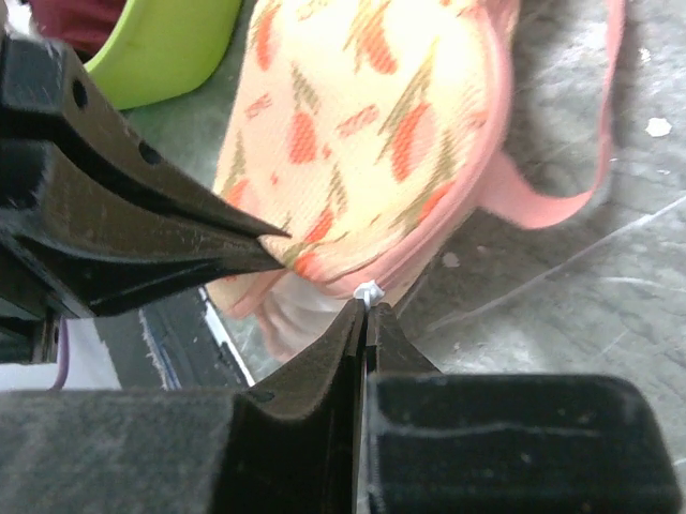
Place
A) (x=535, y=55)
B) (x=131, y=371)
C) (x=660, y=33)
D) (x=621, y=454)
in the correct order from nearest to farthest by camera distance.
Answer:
(x=621, y=454)
(x=660, y=33)
(x=535, y=55)
(x=131, y=371)

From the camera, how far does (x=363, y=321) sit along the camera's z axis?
123mm

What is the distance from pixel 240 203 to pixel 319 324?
76mm

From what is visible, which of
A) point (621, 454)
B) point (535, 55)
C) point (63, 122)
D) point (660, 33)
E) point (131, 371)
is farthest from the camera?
point (131, 371)

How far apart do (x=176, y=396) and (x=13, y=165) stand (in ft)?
0.329

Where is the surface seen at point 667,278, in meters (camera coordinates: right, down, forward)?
(0.111, 0.008, 0.148)

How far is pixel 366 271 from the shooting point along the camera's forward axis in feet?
0.526

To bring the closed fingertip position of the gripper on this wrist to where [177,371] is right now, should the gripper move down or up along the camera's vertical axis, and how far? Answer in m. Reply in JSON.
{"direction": "down", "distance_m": 0.060}

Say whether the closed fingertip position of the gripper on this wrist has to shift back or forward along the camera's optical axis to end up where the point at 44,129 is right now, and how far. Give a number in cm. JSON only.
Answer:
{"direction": "back", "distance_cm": 3.1}

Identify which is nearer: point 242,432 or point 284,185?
point 242,432

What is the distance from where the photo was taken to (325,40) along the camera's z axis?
199 mm

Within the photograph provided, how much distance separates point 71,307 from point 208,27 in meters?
0.237

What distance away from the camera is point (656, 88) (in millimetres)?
158

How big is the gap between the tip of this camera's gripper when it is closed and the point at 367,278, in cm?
1.5

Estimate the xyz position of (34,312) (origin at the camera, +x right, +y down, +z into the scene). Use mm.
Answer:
(-85, 15, 137)

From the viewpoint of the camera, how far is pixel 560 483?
2.8cm

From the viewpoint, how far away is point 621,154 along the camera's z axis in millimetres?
163

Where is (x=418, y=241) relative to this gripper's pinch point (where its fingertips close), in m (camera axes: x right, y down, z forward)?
(0.016, -0.023, 0.004)

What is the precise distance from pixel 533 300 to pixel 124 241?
0.144 meters

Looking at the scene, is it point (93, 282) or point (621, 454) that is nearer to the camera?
point (621, 454)

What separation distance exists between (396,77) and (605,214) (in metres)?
0.095

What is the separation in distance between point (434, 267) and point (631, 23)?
125mm

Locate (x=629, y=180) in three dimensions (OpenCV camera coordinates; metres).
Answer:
(0.105, -0.028, 0.160)

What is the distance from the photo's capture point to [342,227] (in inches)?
7.47

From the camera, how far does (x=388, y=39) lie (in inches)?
7.07

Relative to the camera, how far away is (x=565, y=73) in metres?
0.181

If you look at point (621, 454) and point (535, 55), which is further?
point (535, 55)
